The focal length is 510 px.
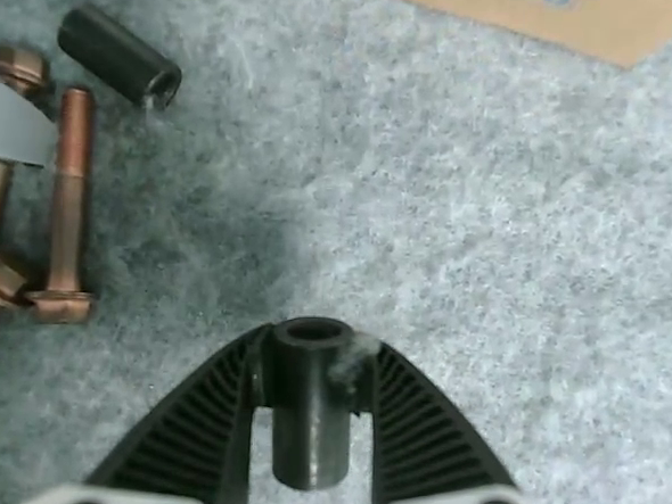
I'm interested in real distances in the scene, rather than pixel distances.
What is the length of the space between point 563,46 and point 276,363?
148mm

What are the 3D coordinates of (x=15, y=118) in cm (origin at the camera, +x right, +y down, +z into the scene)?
(-8.1, -3.4, 13.1)

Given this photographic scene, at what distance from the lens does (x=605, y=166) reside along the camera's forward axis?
177mm

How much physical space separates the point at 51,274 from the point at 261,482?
0.091 metres

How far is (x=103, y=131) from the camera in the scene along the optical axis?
0.557 feet

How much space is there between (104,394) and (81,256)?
0.144 ft

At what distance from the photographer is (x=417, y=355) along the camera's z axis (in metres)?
0.170

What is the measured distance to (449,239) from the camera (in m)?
0.173

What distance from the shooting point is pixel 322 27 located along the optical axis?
6.91 inches

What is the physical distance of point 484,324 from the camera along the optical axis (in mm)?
172

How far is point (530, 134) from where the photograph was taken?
176mm

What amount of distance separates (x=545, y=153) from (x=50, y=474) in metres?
0.191

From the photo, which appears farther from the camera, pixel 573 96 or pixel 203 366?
pixel 573 96

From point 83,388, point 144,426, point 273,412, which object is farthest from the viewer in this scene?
point 83,388

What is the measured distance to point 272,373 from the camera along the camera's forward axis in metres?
0.114

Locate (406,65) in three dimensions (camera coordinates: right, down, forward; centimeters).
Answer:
(2.4, -6.4, 17.6)

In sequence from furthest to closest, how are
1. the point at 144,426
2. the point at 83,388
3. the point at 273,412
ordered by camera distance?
1. the point at 83,388
2. the point at 273,412
3. the point at 144,426

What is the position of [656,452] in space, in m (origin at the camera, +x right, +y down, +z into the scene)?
(0.107, 0.067, 0.171)

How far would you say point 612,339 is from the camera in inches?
6.81

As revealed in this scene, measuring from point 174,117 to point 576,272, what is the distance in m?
0.145

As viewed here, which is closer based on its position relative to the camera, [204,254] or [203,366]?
[203,366]

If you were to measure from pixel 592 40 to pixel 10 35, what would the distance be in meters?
0.193

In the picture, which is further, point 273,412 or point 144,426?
point 273,412
